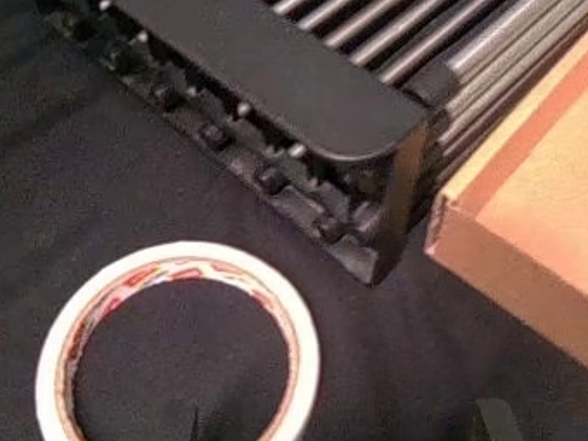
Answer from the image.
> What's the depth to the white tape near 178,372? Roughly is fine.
about 23 centimeters
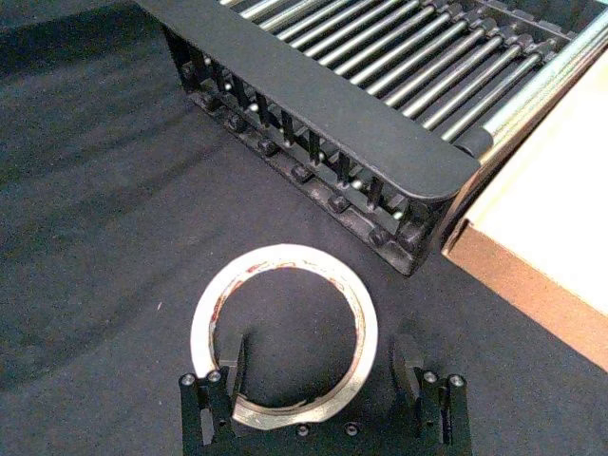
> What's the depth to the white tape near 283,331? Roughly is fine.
about 19 centimeters
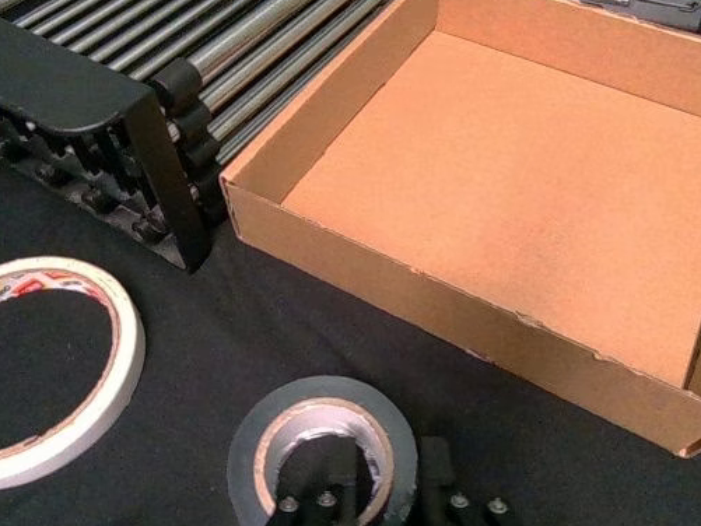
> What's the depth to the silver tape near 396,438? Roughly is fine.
about 18 centimeters
